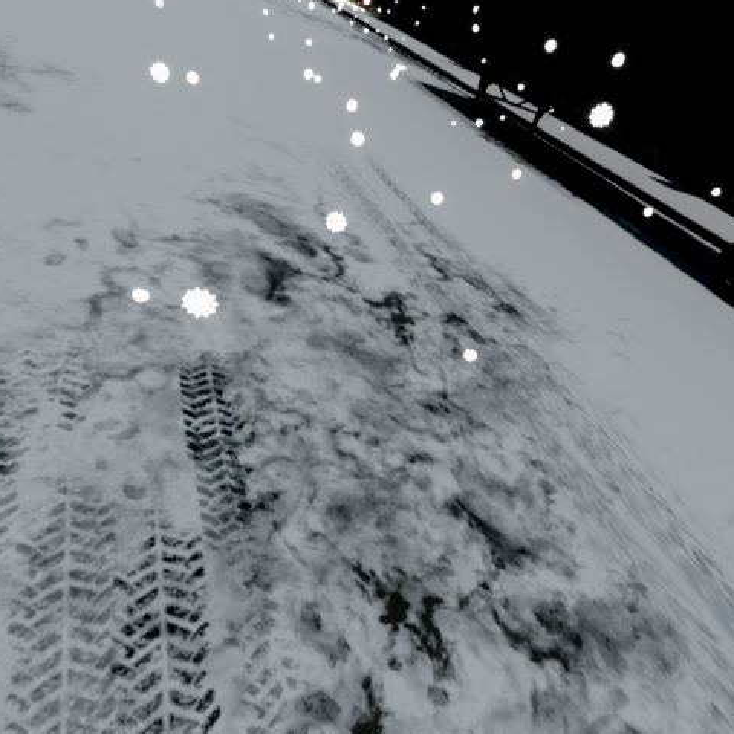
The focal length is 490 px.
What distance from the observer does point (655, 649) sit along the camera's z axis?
7.62 ft

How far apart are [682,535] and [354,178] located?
203 inches

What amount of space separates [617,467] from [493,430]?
0.94 meters

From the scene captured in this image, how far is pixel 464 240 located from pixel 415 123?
19.8 feet

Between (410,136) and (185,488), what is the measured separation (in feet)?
29.2

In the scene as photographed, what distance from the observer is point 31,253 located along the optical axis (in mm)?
2931

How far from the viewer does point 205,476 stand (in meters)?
2.17

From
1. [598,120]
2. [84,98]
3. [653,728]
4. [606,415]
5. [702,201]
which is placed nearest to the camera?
[653,728]

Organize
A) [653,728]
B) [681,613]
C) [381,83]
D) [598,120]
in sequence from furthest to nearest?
1. [381,83]
2. [598,120]
3. [681,613]
4. [653,728]

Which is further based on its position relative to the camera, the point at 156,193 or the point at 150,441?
the point at 156,193

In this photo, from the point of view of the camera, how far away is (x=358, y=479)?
247 cm

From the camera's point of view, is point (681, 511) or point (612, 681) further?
point (681, 511)

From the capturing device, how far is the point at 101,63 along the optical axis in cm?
635

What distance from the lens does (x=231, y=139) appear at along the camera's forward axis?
5792 millimetres

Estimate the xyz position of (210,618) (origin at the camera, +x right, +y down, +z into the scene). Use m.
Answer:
(-0.57, 0.92, 1.72)

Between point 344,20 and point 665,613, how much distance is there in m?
30.0

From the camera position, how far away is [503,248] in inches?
244

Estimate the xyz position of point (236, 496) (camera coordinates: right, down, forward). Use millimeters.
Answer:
(-588, 581, 2147)

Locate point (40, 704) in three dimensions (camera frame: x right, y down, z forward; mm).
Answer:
(-964, 995, 1369)

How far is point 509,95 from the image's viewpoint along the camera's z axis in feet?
69.8

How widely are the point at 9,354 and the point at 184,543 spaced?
4.34 ft

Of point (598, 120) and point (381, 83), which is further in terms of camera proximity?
point (381, 83)

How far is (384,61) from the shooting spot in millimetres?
17510
